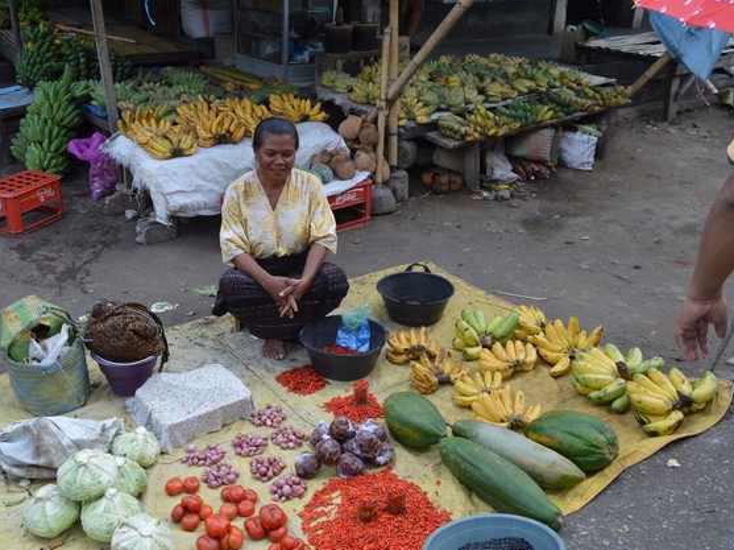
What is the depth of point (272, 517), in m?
2.895
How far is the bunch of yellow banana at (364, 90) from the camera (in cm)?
712.5
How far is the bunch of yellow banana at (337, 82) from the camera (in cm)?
760.2
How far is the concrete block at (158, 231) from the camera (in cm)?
613.3
